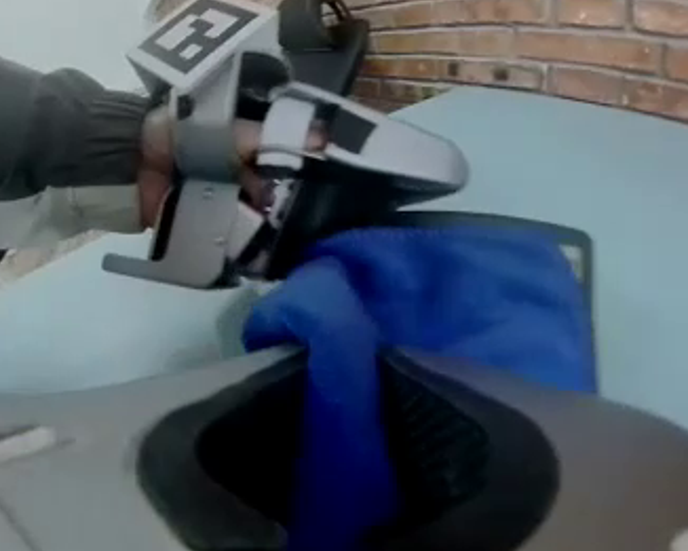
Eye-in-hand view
Prompt: Depth of pixel (155, 387) from the viewer (cm)?
Response: roughly 7.7 centimetres

Prompt: For pixel (235, 212) and pixel (564, 28), which is farther from the camera?
Response: pixel (564, 28)

Prompt: what depth is pixel (159, 11) at
I need it in cm.
Response: roughly 201.7 centimetres

Prompt: From where the camera sits, does pixel (112, 15) lie nearer than pixel (646, 197)? (Y/N)
Response: N

Prompt: Estimate the true distance between pixel (646, 197) and pixel (203, 174). I need it in cm.
Response: roughly 36.2 centimetres

Prompt: Depth of pixel (203, 174) from the viewer (cm)?
Response: roughly 13.7 centimetres

